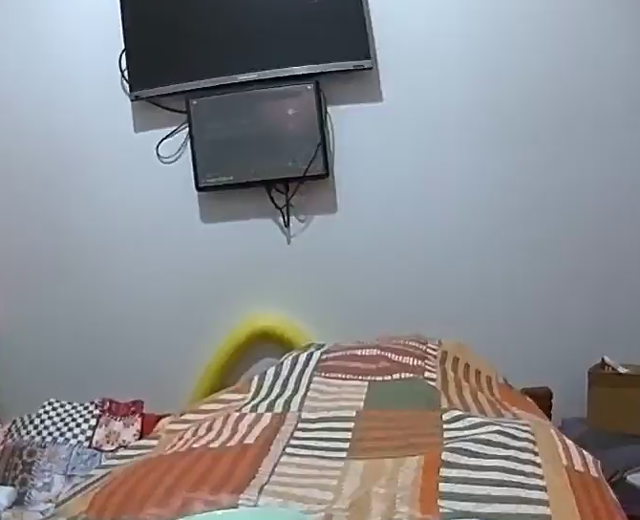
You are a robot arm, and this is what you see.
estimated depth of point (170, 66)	169 cm
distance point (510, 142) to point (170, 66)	104 cm
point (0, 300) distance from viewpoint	185 cm
